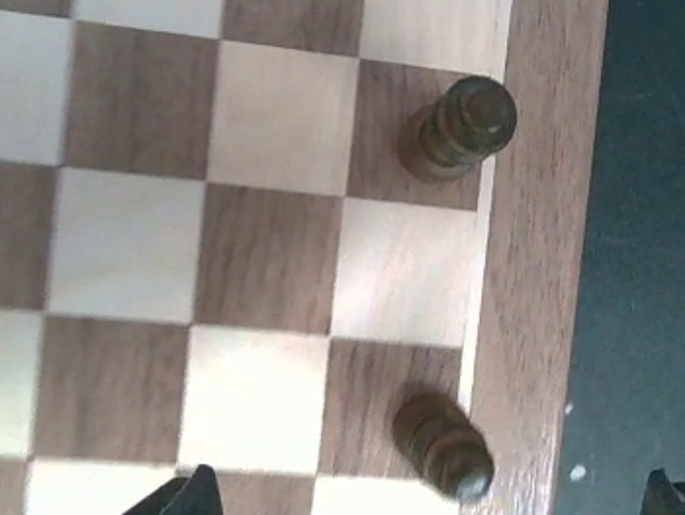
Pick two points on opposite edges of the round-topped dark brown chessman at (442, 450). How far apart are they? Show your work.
Real span ≈ 1.4 cm
Edges: (419, 474), (470, 423)
Span in pixels = √((470 − 419)² + (474 − 423)²) = 72 px
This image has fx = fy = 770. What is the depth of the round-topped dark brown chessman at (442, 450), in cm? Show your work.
Depth = focal length × real span ÷ span in pixels = 770 × 1.4 ÷ 72 = 15.0 cm
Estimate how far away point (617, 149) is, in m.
0.204
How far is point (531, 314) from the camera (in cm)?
17.6
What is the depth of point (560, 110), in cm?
17.6
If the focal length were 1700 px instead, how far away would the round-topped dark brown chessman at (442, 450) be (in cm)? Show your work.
Depth = focal length × real span ÷ span in pixels = 1700 × 1.4 ÷ 72 = 33.1 cm
